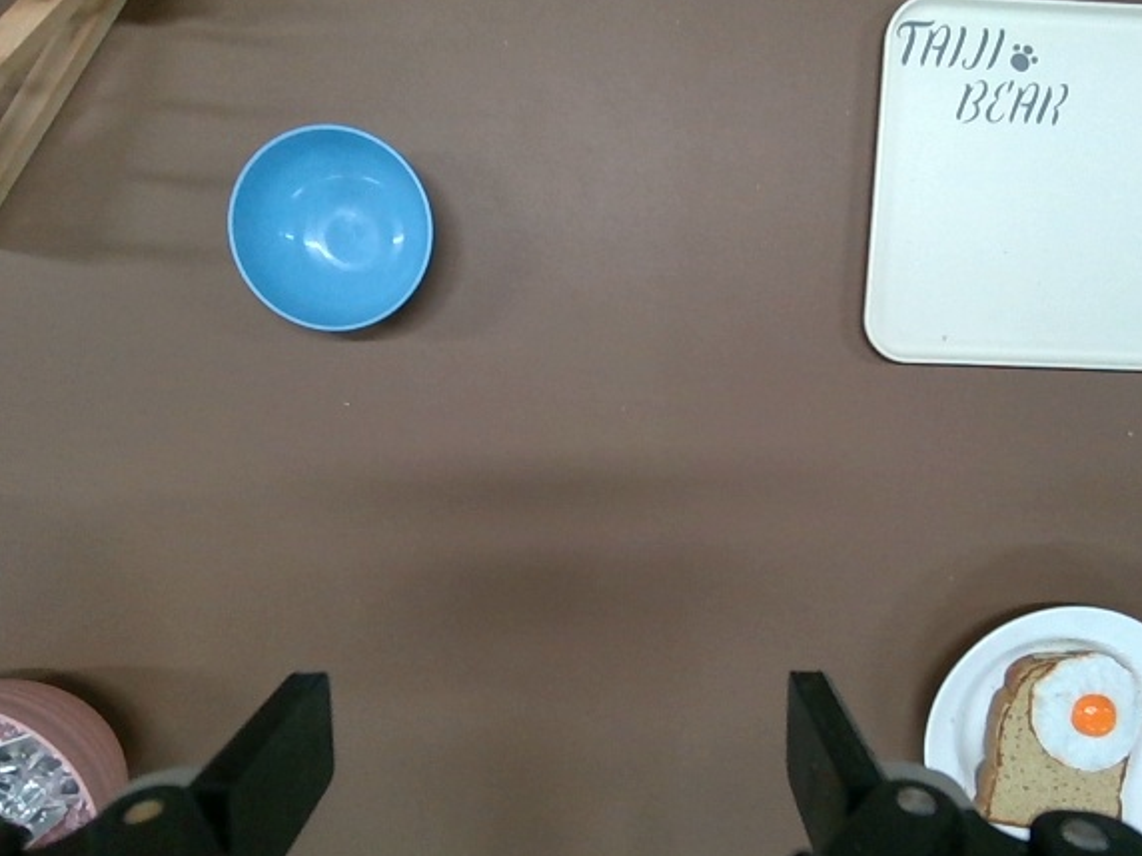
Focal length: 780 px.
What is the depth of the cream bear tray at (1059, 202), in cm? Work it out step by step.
Actual span ≈ 26.5 cm
Edge pixels: (1053, 365), (1065, 2)
Apparent span = √((1065 - 1053)² + (365 - 2)²) = 363 px
Distance = focal length × actual span / apparent span = 780 × 26.5 / 363 = 56.9 cm
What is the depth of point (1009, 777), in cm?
60.3
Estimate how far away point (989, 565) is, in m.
0.612
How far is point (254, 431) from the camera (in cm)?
57.9
